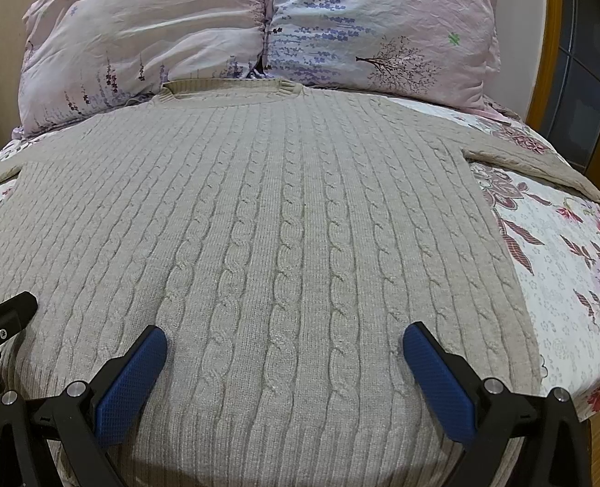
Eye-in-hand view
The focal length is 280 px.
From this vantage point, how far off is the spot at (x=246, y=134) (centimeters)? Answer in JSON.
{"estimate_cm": 24.9}
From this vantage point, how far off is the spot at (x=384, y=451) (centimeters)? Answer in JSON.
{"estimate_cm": 7.7}
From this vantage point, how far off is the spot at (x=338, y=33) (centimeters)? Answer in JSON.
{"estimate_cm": 33.9}
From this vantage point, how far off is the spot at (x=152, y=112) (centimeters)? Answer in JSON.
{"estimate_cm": 32.2}
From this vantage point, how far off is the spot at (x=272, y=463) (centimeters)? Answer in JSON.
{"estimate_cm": 7.4}
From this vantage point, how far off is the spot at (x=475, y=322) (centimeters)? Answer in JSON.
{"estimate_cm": 11.4}
